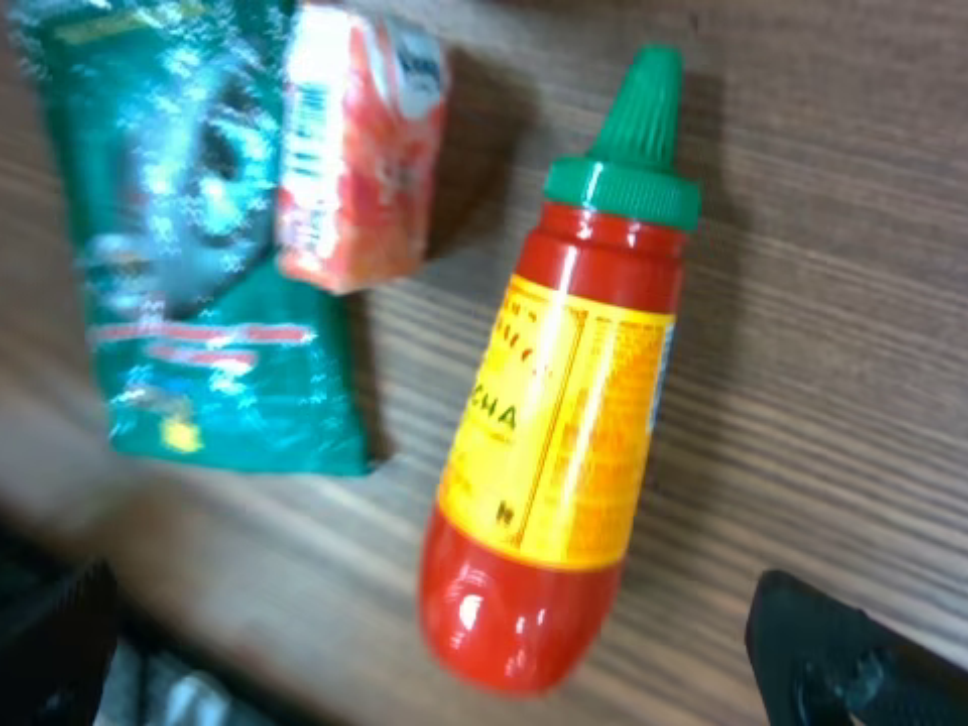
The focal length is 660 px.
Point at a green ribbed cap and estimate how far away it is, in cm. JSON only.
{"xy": [622, 182], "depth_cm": 15.8}
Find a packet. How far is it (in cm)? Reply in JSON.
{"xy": [366, 91], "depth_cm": 16.4}
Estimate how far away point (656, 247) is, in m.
0.161
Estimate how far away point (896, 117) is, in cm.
16.2
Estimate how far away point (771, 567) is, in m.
0.205
